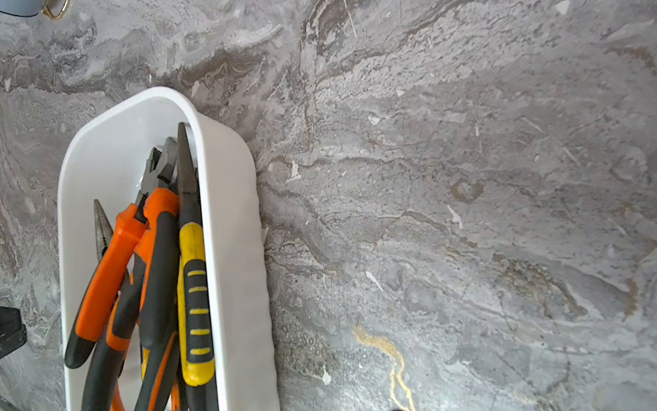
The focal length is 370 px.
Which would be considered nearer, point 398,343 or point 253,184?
point 398,343

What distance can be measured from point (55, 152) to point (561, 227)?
48.6 centimetres

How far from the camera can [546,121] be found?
18.6 centimetres

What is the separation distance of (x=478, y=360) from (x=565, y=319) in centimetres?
4.2

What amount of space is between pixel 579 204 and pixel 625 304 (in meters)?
0.042

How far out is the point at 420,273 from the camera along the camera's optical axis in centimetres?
20.7

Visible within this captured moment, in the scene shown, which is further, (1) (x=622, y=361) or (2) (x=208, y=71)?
(2) (x=208, y=71)

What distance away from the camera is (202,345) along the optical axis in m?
0.192

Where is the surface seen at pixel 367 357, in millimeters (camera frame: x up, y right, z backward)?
(-83, 21, -218)

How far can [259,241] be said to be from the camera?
0.822ft

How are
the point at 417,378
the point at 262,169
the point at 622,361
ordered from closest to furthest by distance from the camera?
the point at 622,361 → the point at 417,378 → the point at 262,169

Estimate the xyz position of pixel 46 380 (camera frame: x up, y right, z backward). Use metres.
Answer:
(-0.189, -0.328, -0.394)

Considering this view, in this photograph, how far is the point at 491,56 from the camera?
199 millimetres

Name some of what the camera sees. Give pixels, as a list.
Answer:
- box (238, 260)

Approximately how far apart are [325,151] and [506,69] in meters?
0.103

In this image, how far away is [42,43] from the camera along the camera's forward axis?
434 millimetres

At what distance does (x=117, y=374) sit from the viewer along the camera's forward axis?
0.226m

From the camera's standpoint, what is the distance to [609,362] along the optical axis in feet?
0.555
